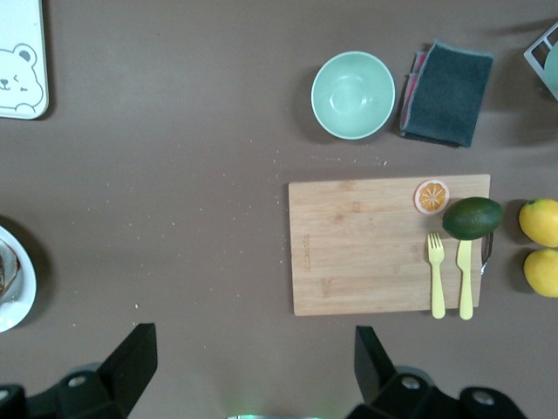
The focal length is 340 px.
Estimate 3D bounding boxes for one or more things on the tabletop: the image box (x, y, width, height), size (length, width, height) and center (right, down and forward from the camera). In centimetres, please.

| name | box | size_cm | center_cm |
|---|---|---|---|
| mint green bowl | [311, 52, 85, 88] | [11.9, 11.4, 4.6] | [10.8, -16.7, 50.6] |

